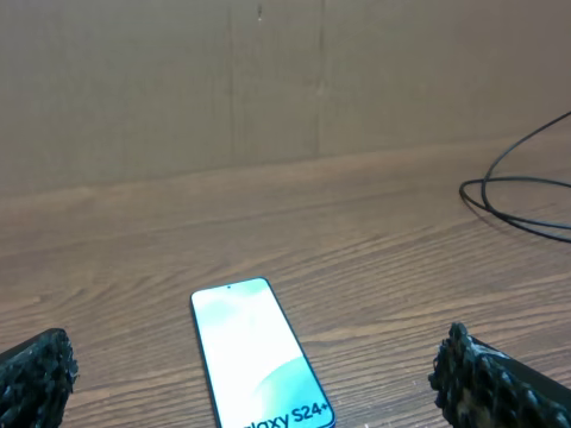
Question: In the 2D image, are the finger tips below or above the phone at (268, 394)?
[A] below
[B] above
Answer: B

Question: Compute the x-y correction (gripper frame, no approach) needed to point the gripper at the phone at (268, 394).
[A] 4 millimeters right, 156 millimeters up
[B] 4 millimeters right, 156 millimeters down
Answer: B

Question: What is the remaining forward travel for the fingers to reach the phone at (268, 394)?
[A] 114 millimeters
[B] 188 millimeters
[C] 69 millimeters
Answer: A

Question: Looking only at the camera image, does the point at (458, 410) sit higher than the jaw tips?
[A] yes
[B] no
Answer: B

